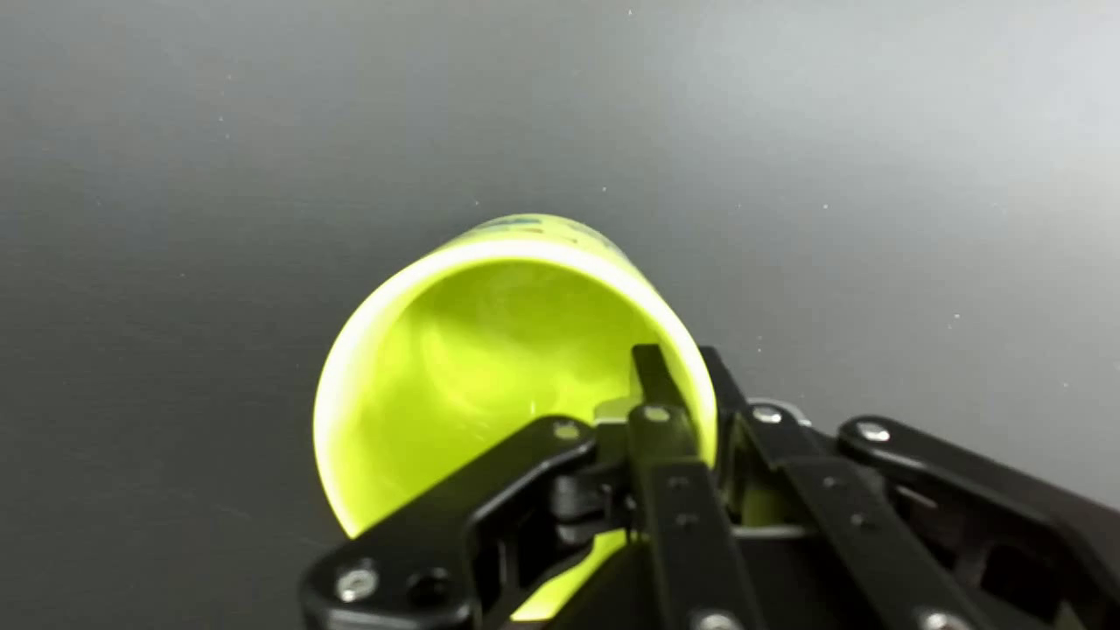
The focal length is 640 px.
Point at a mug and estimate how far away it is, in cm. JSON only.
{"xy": [491, 349], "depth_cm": 21.6}
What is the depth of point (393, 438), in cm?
17.1
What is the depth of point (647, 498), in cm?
9.5
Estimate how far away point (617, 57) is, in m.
0.23
